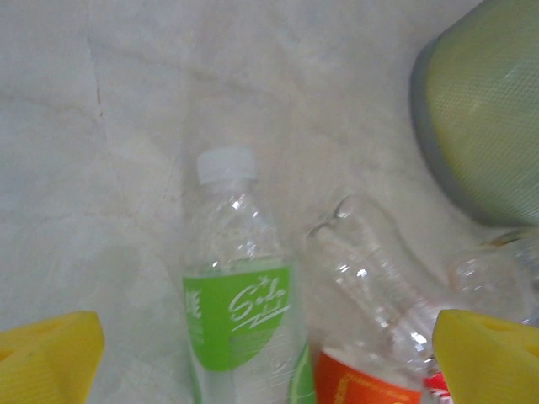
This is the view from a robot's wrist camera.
- Someone behind the camera is looking at the orange-labelled bottle near [370, 295]. Which way should they turn their head to see the green-labelled bottle near [240, 310], right or left?
(A) right (B) left
- B
- If this photo were printed as a transparency, would the bin near [488, 109] appear on the right or left when viewed face-down?
(A) right (B) left
- B
- If a depth map placed the orange-labelled bottle near [370, 295] at the distance where the green-labelled bottle near [240, 310] really is, would the mapped distance for the orange-labelled bottle near [370, 295] be too high or too low?
(A) too low (B) too high
- A
- Suppose a toy car drives from the orange-labelled bottle near [370, 295] straight to the photo's right side. Does it have to cross the middle of the photo?
(A) yes (B) no
- B
- Suppose the planner mirrors the frame horizontally. Which side, right or left, holds the bin near [488, 109]?
(A) right (B) left
- B
